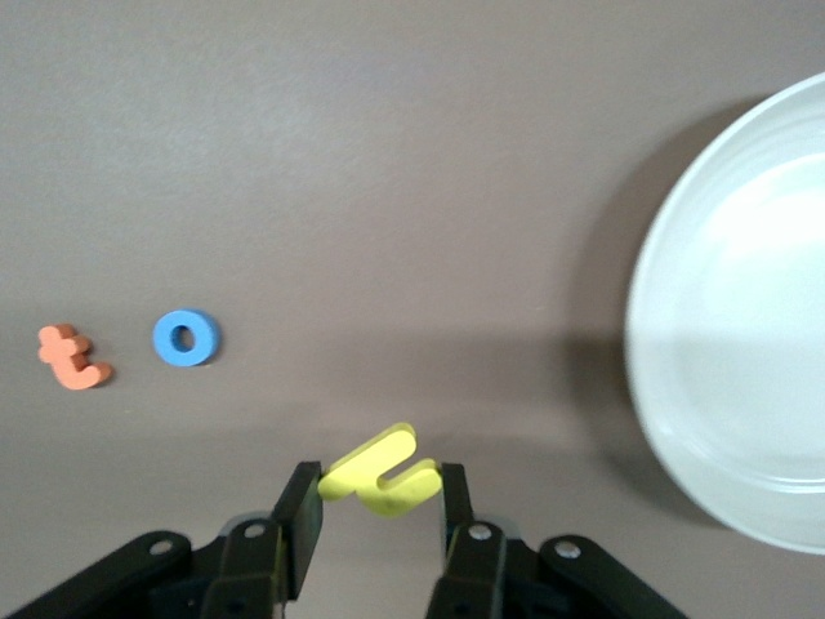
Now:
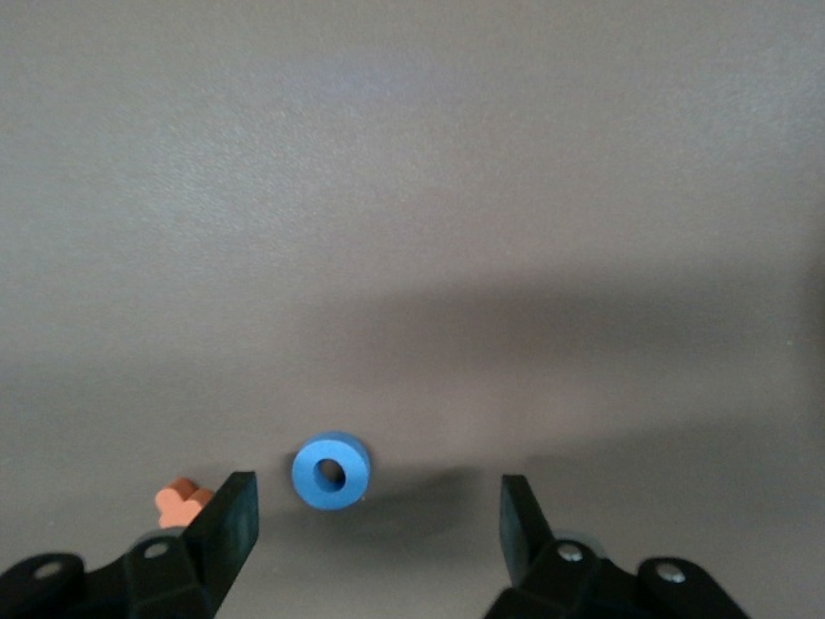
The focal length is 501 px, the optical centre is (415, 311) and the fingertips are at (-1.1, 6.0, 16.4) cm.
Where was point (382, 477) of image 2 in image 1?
[226, 348]
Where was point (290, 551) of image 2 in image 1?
[141, 395]
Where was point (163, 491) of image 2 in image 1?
[46, 328]
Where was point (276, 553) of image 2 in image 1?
[128, 394]
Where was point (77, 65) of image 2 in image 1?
out of view
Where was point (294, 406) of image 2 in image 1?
[168, 283]
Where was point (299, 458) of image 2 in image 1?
[162, 320]
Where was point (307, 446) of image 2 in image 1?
[170, 313]
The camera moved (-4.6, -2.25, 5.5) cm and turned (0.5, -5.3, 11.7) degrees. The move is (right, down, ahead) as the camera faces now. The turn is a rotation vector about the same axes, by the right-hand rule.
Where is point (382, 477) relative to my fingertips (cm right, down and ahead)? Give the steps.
Match in image 1: (226, 348)
Lens distortion: small
Without the rotation = (226, 348) rotated by (-0.5, 5.3, -11.7) degrees = (288, 383)
Disparity in x = 288 - 382 = -94 px
Pixels from centre = 288 - 415 = -127 px
Depth = (focal length * move right - pixels from centre * move ahead) / disparity = (501 * (-4.6) - (-127) * 5.5) / (-94) = (-2304.6 - (-698.5)) / (-94) = -1606.1 / (-94) = 17.1 cm
Right of the camera = (x - centre x) * depth / focal length = (382 - 415) * 17.1 / 501 = -1.1 cm
Down from the camera = (y - centre y) * depth / focal length = (477 - 311) * 17.1 / 501 = 5.7 cm
From the fingertips = (right, down, depth) - fingertips = (-1.1, 5.7, 17.1) - (-1.1, 6.0, 16.4) = (0.0, -0.3, 0.7) cm
Would closing now pinch that exact spot? maybe
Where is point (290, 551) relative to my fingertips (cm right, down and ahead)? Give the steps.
Match in image 1: (141, 395)
Lens distortion: small
Without the rotation = (141, 395) rotated by (-0.5, 5.3, -11.7) degrees = (220, 443)
Disparity in y = 443 - 551 = -108 px
Pixels from centre = 443 - 311 = 132 px
Depth = (focal length * move down - pixels from centre * move ahead) / disparity = (501 * (-2.25) - 132 * 5.5) / (-108) = (-1127.25 - 726) / (-108) = -1853.25 / (-108) = 17.2 cm
Right of the camera = (x - centre x) * depth / focal length = (290 - 415) * 17.2 / 501 = -4.3 cm
Down from the camera = (y - centre y) * depth / focal length = (551 - 311) * 17.2 / 501 = 8.2 cm
From the fingertips = (right, down, depth) - fingertips = (-4.3, 8.2, 17.2) - (-1.1, 6.0, 16.4) = (-3.2, 2.2, 0.8) cm
Would closing now pinch that exact spot? no
